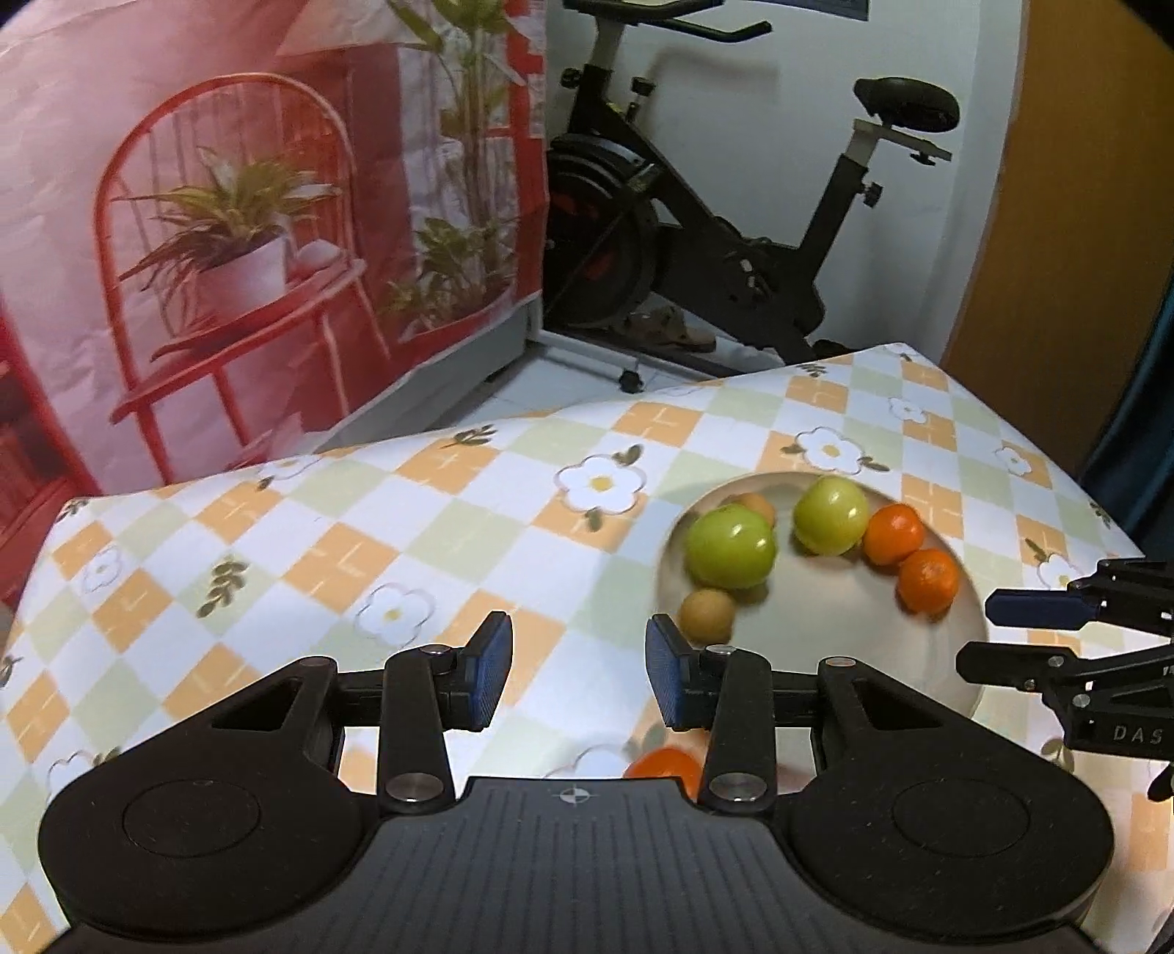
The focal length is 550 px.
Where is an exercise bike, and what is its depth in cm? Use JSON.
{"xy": [609, 249], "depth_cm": 120.4}
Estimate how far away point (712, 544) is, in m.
0.27
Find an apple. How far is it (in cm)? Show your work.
Pixel: (731, 548)
Edges: (730, 503), (730, 589)
Size in the image = 589 - 503 = 86 px
True size ≈ 4.5 cm
Depth = focal length · true size / size in the image = 550 · 4.5 / 86 = 28.8 cm
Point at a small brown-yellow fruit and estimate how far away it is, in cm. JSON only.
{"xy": [706, 610], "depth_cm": 25.8}
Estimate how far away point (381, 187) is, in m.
0.74
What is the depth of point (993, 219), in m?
0.53
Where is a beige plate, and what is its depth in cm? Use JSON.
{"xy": [821, 607], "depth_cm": 28.2}
